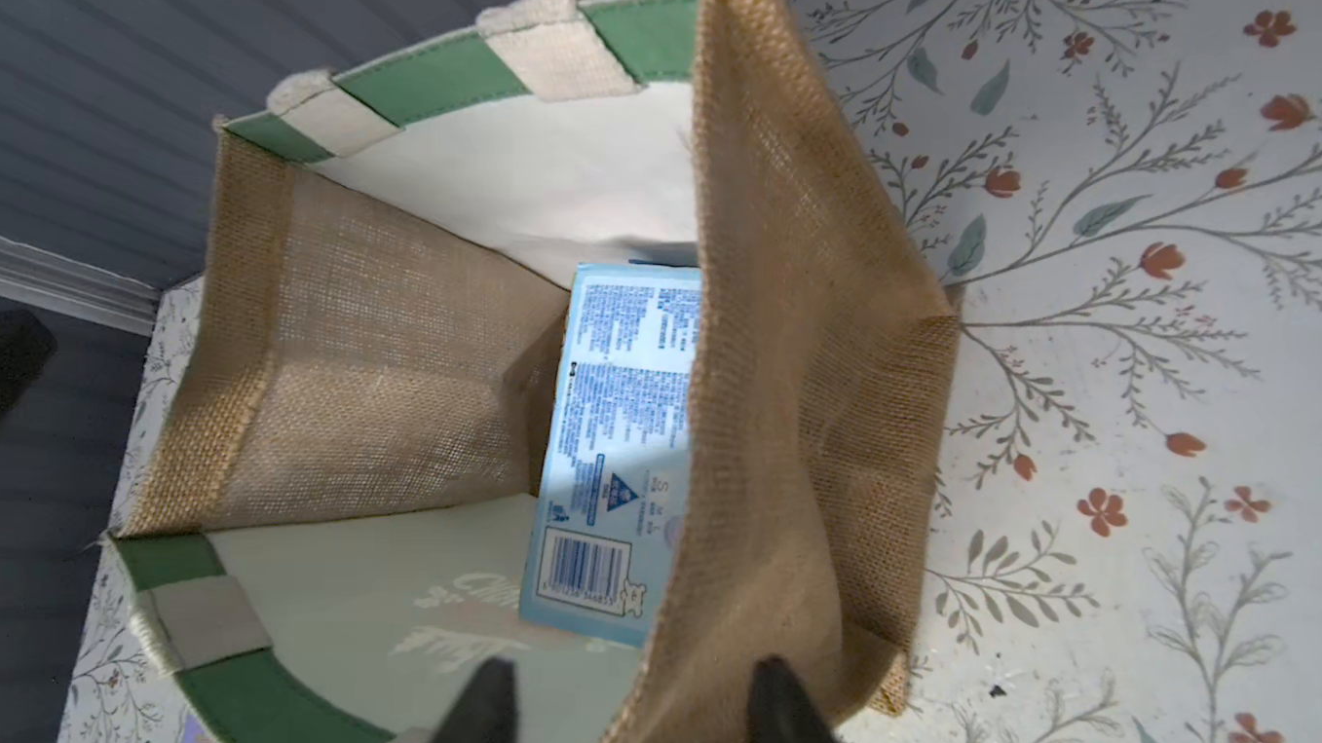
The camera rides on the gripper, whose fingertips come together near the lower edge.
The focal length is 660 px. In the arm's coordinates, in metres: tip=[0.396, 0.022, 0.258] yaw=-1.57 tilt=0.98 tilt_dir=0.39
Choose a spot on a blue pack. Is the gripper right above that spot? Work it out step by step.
Blue pack: at (613, 489)
Going straight down, the gripper lands at: (648, 695)
Gap right in the image ≈ -0.081 m
Gap up in the image ≈ 0.054 m
Image right, in the arm's axes = (cos(yaw), sin(yaw)) = (cos(-1.57), sin(-1.57)) = (0.001, -1.000)
Image up, in the arm's axes = (-sin(yaw), cos(yaw)) = (1.000, 0.001)
Move = gap right × image right + gap up × image up = -0.081 × (0.001, -1.000) + 0.054 × (1.000, 0.001) = (0.054, 0.081) m
Target = tip + move = (0.396, 0.022) + (0.054, 0.081) = (0.450, 0.103) m
Length of the move = √(0.054² + 0.081²) = 0.097 m
Lined up (within 0.02 m)? 0.097 ≥ 0.02, so no
